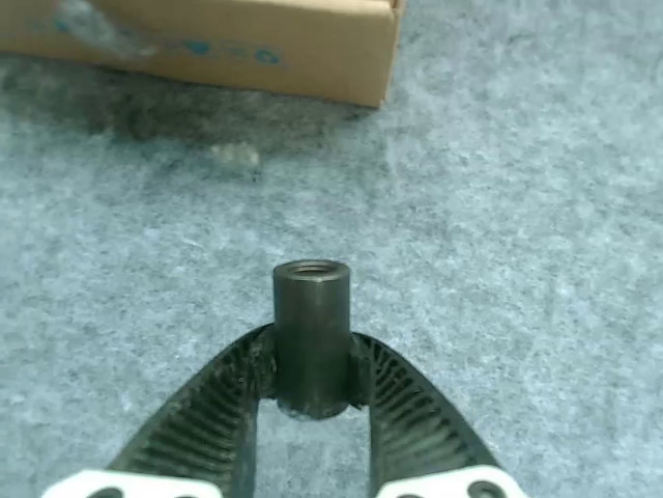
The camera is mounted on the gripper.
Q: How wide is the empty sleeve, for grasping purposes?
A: 1.8 centimeters.
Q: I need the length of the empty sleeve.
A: 3.7 centimeters.
